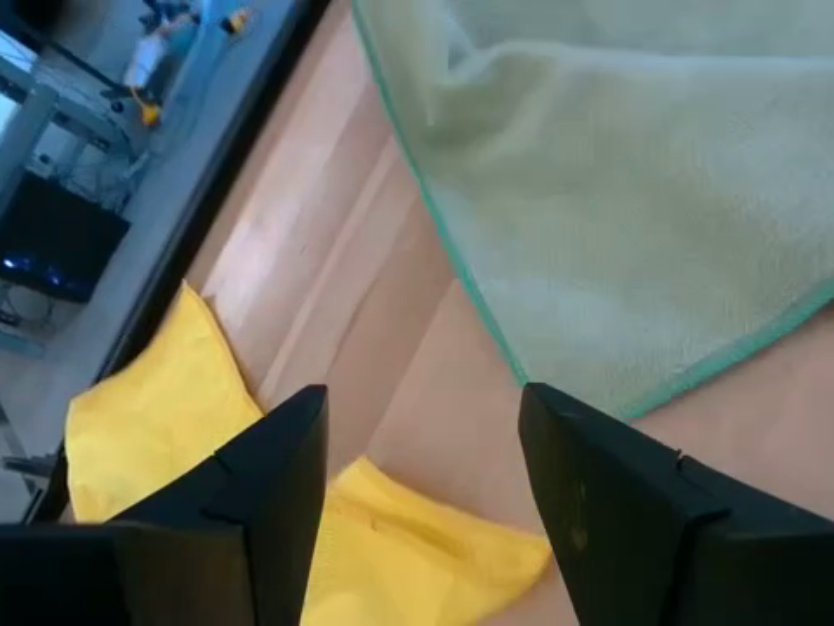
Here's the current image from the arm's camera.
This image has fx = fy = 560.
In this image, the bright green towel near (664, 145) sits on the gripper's right.
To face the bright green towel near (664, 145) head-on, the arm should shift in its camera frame up.
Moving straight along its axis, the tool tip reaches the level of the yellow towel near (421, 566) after 7.3 centimetres.
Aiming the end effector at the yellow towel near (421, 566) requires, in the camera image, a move down.
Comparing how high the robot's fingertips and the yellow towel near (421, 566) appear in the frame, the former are higher.
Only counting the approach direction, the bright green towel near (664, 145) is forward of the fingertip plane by 14.3 centimetres.
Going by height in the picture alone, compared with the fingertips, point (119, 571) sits lower.
